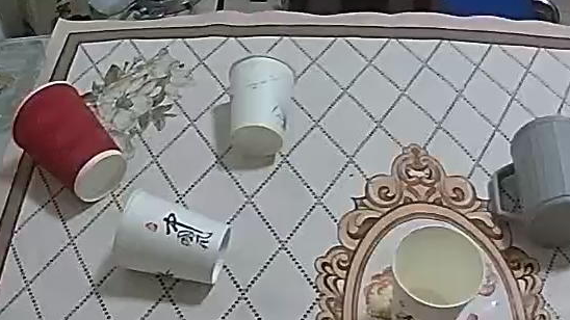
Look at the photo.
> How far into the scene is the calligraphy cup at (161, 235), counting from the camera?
0.537 m.
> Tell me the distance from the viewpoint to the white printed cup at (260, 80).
0.640 m.
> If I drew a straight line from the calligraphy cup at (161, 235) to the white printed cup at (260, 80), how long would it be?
0.206 m.
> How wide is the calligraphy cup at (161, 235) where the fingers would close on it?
0.060 m.
